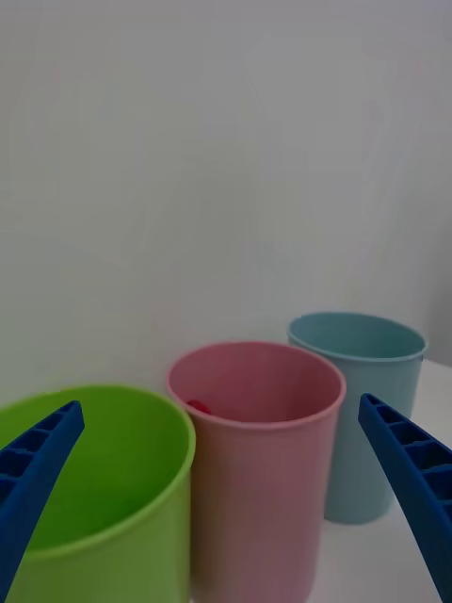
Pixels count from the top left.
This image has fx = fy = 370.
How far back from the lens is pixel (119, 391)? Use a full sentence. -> The image puts pixel (119, 391) at a depth of 0.323 m.
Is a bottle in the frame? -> nope
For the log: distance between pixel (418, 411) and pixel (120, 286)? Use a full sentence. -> The 3D distance between pixel (418, 411) and pixel (120, 286) comes to 0.587 m.
